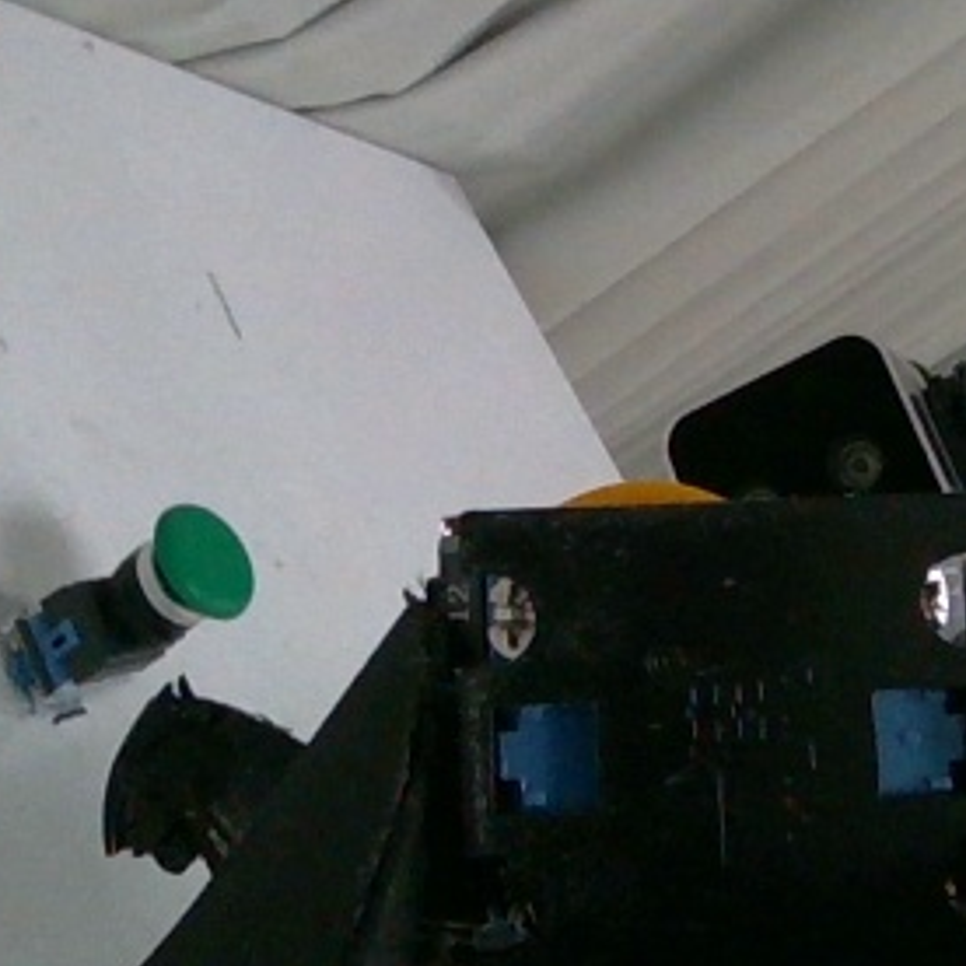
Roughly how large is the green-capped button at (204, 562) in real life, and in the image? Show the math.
Physical span ≈ 3.4 cm
Endpoints: (204, 509), (204, 614)
Apparent span = 614 − 509 = 105 px
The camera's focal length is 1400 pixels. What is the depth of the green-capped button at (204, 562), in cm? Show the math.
Distance = focal length × physical span ÷ apparent span = 1400 × 3.4 ÷ 105 = 45.3 cm
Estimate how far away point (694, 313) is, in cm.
127.7
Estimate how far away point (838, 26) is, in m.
0.979
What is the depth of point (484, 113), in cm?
92.0
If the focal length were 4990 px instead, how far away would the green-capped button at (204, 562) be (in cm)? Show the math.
Distance = focal length × physical span ÷ apparent span = 4990 × 3.4 ÷ 105 = 161.6 cm
